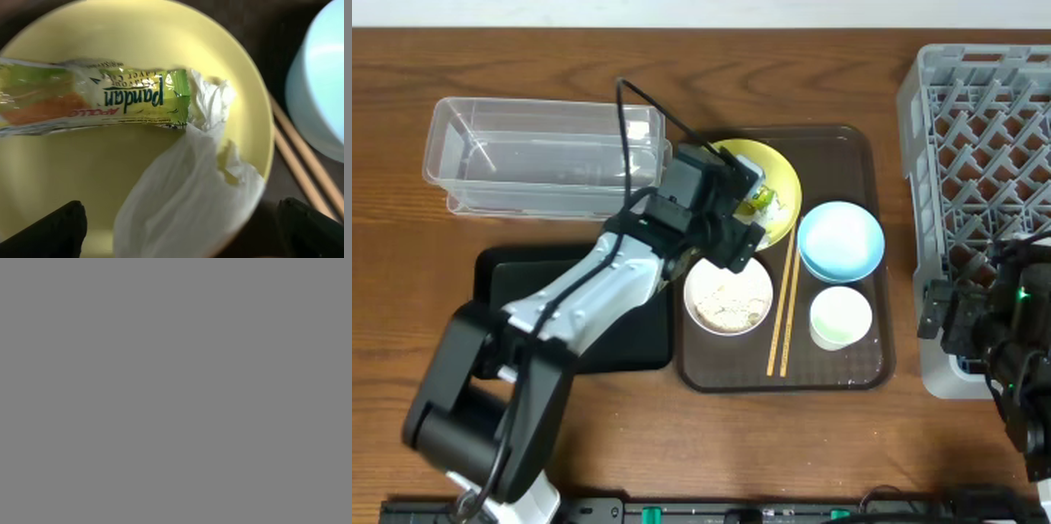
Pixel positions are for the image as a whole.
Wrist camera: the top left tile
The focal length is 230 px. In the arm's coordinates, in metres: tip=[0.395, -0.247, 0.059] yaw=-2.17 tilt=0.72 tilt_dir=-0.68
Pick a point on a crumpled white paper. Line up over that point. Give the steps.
Crumpled white paper: at (193, 180)
Going straight down, the gripper lands at: (174, 207)
Gap right in the image ≈ 0.010 m
Gap up in the image ≈ 0.014 m
Image right, in the arm's axes = (cos(yaw), sin(yaw)) = (cos(-2.17), sin(-2.17)) = (-0.564, -0.826)
Image up, in the arm's axes = (-sin(yaw), cos(yaw)) = (0.826, -0.564)
Move = gap right * image right + gap up * image up = 0.010 * (-0.564, -0.826) + 0.014 * (0.826, -0.564) = (0.006, -0.016) m
Target = tip + move = (0.395, -0.247) + (0.006, -0.016) = (0.401, -0.263) m
Distance to move = sqrt(0.006^2 + (-0.016)^2) = 0.017 m
Lined up before moving (within 0.02 m)? 0.017 < 0.02, so yes
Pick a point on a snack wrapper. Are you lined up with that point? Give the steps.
Snack wrapper: at (79, 104)
Going straight down, the gripper lands at: (174, 207)
Gap right in the image ≈ -0.063 m
Gap up in the image ≈ 0.064 m
Image right, in the arm's axes = (cos(yaw), sin(yaw)) = (cos(-2.17), sin(-2.17)) = (-0.564, -0.826)
Image up, in the arm's axes = (-sin(yaw), cos(yaw)) = (0.826, -0.564)
Move = gap right * image right + gap up * image up = -0.063 * (-0.564, -0.826) + 0.064 * (0.826, -0.564) = (0.088, 0.016) m
Target = tip + move = (0.395, -0.247) + (0.088, 0.016) = (0.483, -0.231) m
Distance to move = sqrt(0.088^2 + 0.016^2) = 0.089 m
Lined up (within 0.02 m)? 0.089 >= 0.02, so no
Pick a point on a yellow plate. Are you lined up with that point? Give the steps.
Yellow plate: at (114, 157)
Going straight down, the gripper lands at: (174, 207)
Gap right in the image ≈ -0.040 m
Gap up in the image ≈ 0.030 m
Image right, in the arm's axes = (cos(yaw), sin(yaw)) = (cos(-2.17), sin(-2.17)) = (-0.564, -0.826)
Image up, in the arm's axes = (-sin(yaw), cos(yaw)) = (0.826, -0.564)
Move = gap right * image right + gap up * image up = -0.040 * (-0.564, -0.826) + 0.030 * (0.826, -0.564) = (0.047, 0.016) m
Target = tip + move = (0.395, -0.247) + (0.047, 0.016) = (0.442, -0.231) m
Distance to move = sqrt(0.047^2 + 0.016^2) = 0.050 m
Lined up (within 0.02 m)? 0.050 >= 0.02, so no
